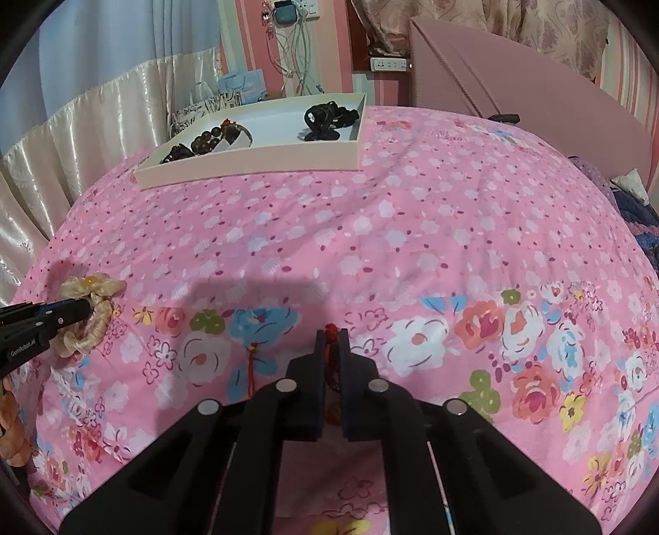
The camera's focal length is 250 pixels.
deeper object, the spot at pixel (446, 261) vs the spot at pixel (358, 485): The spot at pixel (446, 261).
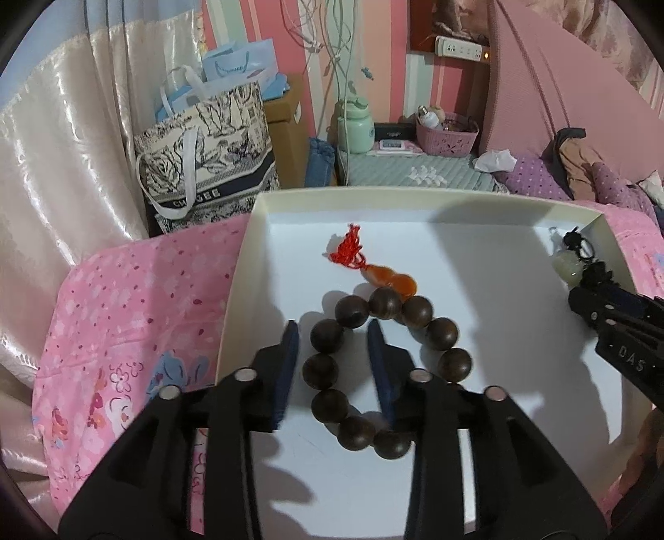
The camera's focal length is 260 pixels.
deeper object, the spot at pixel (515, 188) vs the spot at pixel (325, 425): The spot at pixel (515, 188).
